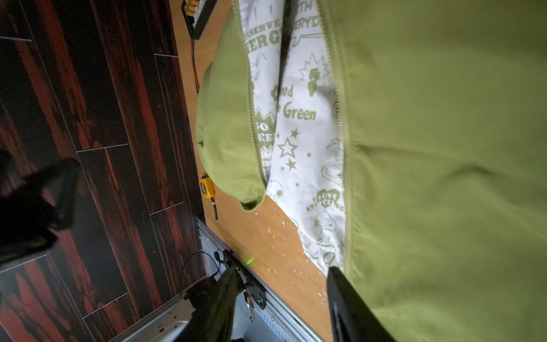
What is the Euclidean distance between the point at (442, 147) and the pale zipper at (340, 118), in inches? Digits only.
3.9
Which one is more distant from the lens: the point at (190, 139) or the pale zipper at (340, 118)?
point at (190, 139)
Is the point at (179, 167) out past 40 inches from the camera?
No
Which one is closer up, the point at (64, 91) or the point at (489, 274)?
point at (489, 274)
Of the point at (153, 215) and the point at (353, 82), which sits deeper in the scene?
point at (153, 215)
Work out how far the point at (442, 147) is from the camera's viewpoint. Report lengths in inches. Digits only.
6.8
